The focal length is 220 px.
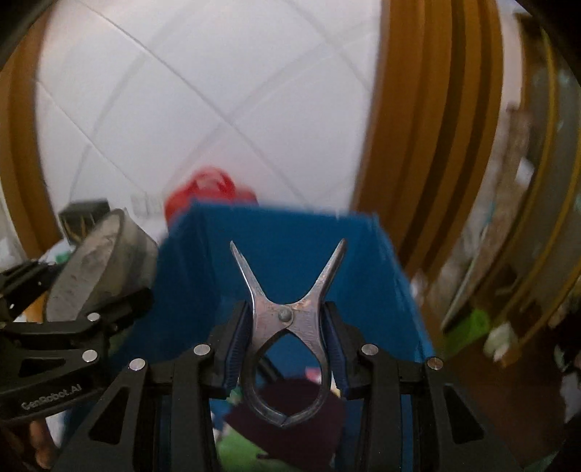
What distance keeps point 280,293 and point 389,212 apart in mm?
454

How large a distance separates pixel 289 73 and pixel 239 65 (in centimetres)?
15.7

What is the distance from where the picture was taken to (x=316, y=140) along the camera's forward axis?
67.1 centimetres

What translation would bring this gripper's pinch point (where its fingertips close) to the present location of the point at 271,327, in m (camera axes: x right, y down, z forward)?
(-0.009, 0.003, -0.024)

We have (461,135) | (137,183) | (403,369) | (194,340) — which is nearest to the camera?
(403,369)

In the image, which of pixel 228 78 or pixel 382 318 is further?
pixel 228 78

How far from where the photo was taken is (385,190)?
0.665 m

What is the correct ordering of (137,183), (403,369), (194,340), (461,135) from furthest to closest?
(137,183) → (461,135) → (194,340) → (403,369)

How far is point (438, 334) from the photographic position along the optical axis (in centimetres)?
87.9

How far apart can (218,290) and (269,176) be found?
16.14 inches

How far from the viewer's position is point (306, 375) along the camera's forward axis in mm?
460

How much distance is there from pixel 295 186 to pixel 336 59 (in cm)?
47.2

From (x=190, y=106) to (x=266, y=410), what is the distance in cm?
77.5

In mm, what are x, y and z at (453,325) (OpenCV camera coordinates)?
(986, 467, 995)

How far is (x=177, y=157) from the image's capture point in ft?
2.180

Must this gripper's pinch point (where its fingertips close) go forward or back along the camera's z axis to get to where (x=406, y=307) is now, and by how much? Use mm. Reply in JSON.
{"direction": "forward", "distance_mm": 155}

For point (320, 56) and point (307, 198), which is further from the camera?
point (307, 198)

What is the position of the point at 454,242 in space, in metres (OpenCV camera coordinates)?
(0.702, -0.017, 0.752)

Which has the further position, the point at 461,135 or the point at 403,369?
the point at 461,135

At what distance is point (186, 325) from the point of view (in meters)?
0.371

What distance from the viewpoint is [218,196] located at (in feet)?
2.090

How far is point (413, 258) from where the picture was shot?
2.613ft

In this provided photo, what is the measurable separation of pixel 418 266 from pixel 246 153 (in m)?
0.804

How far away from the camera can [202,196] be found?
628 millimetres

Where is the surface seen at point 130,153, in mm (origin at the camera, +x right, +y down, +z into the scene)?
(-577, -344, 623)

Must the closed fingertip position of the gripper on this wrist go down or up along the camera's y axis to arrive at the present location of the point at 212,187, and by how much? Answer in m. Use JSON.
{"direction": "up", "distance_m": 0.224}

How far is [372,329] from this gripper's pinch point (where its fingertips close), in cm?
31.6
